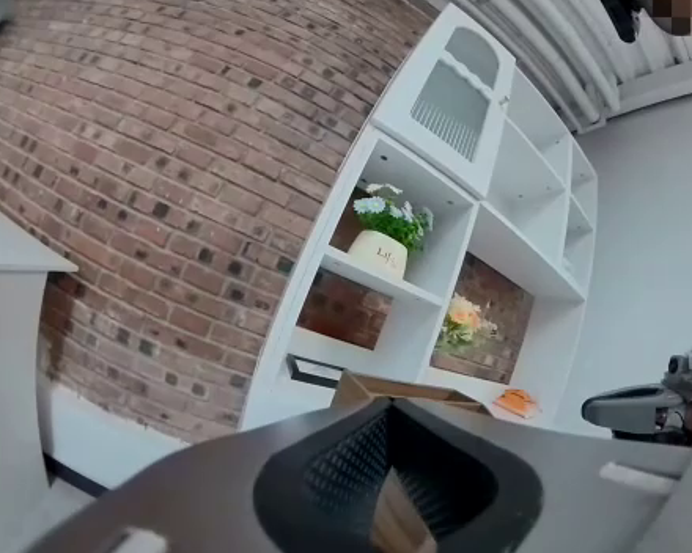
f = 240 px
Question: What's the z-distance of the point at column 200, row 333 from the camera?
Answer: 614 millimetres

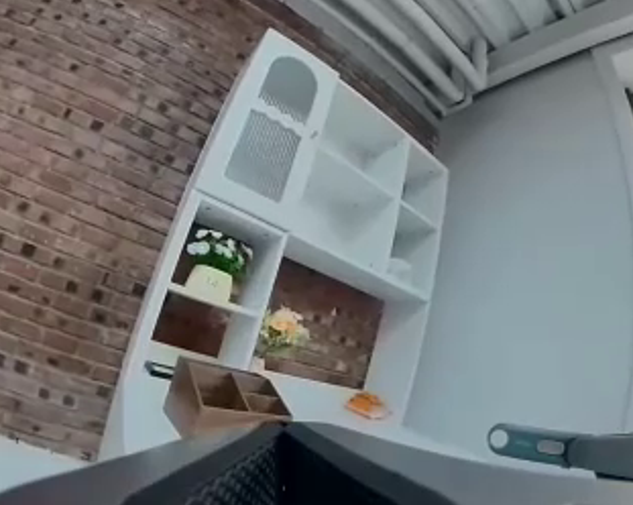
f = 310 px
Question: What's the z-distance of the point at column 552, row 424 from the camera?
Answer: 957 millimetres

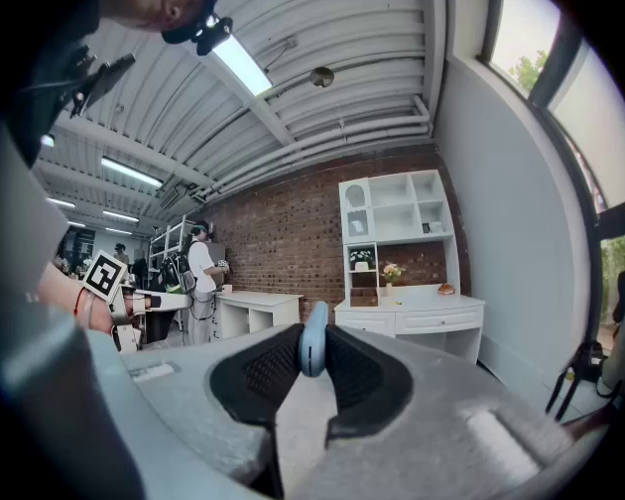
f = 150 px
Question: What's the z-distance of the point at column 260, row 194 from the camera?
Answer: 2349 millimetres

